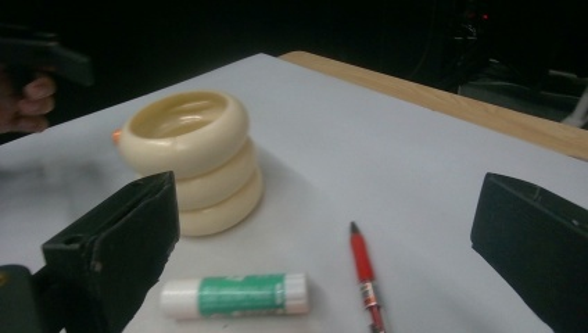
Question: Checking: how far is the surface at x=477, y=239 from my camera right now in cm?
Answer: 8.5 cm.

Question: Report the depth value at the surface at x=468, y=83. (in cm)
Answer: 174.2 cm.

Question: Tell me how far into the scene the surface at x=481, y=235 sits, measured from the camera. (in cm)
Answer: 8.3 cm.

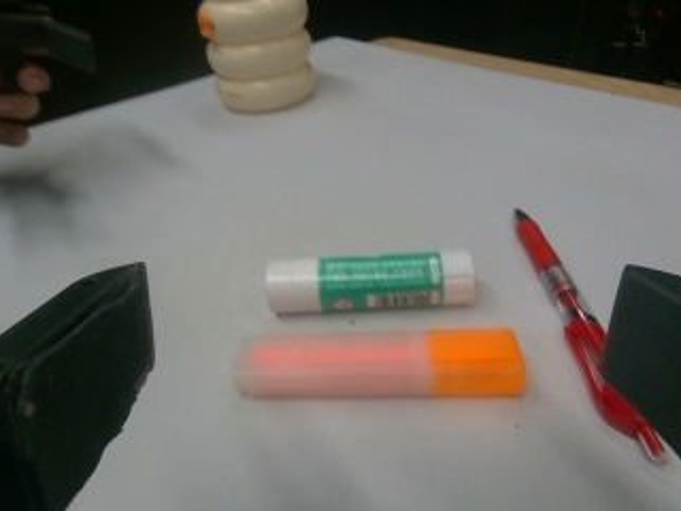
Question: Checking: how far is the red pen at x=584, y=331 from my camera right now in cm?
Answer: 19.2 cm.

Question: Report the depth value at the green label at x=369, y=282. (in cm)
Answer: 21.1 cm.

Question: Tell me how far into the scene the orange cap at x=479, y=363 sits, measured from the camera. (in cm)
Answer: 17.6 cm.

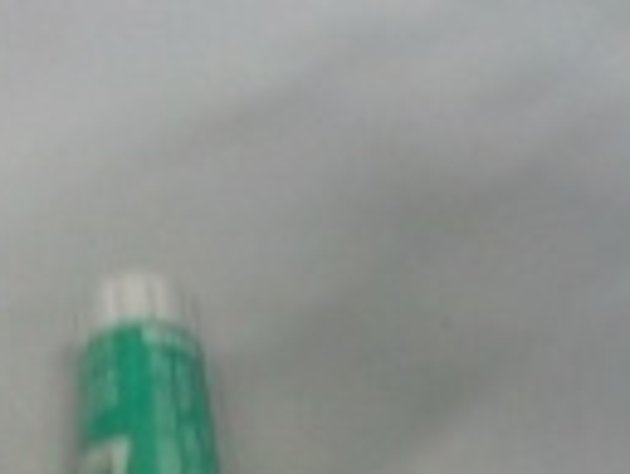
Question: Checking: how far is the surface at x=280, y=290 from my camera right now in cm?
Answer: 25.1 cm.

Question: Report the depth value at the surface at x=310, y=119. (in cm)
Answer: 30.6 cm.

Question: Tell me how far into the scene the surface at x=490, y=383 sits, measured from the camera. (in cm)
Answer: 23.5 cm.

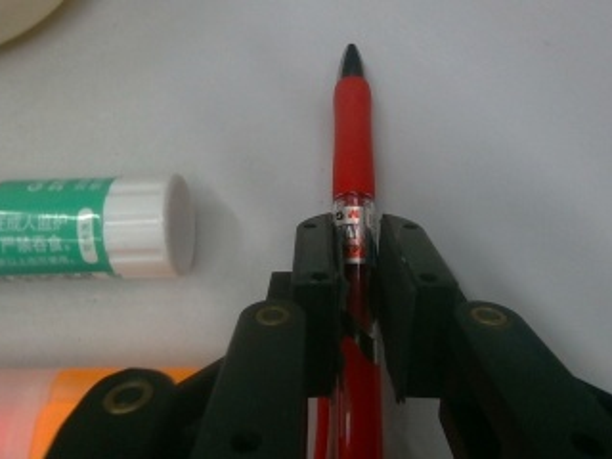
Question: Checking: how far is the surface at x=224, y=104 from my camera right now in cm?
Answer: 13.2 cm.

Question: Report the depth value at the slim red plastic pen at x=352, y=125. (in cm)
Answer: 10.5 cm.

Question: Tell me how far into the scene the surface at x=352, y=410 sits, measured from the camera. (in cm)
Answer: 7.8 cm.

